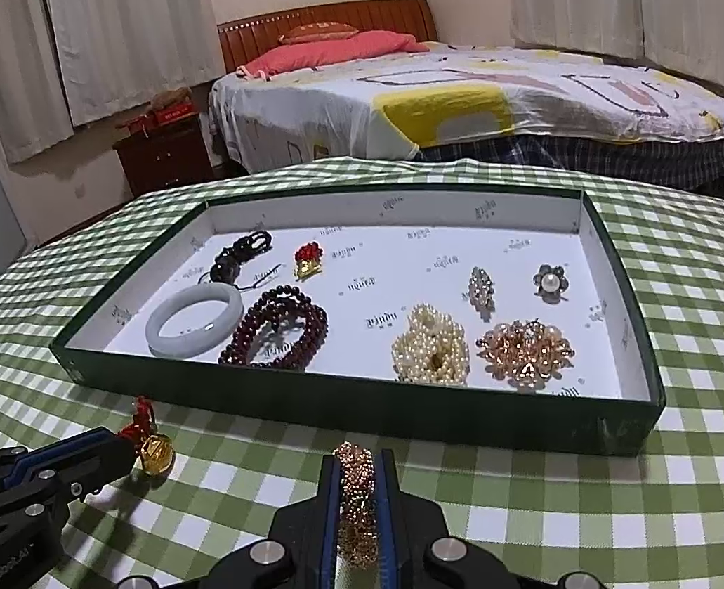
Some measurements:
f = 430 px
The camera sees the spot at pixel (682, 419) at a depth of 15 centimeters.
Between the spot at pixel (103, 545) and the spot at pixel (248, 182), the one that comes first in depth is the spot at pixel (103, 545).
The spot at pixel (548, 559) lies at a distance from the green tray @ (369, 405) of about 9 centimeters.
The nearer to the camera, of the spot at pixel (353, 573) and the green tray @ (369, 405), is the spot at pixel (353, 573).
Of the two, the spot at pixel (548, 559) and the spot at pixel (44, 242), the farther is the spot at pixel (44, 242).
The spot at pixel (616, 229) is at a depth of 31 centimeters.
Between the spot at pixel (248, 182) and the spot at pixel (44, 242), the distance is 247 centimeters.
